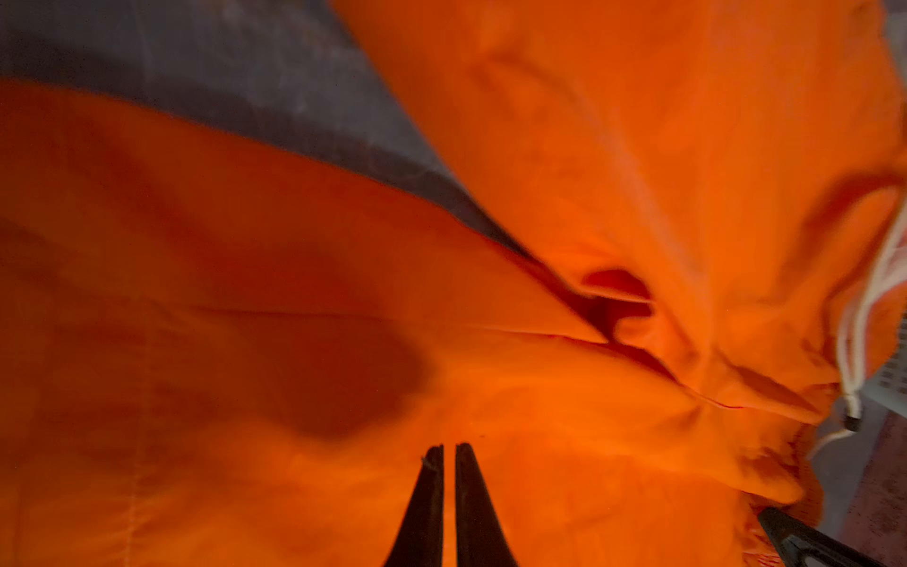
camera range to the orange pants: 3.4 inches
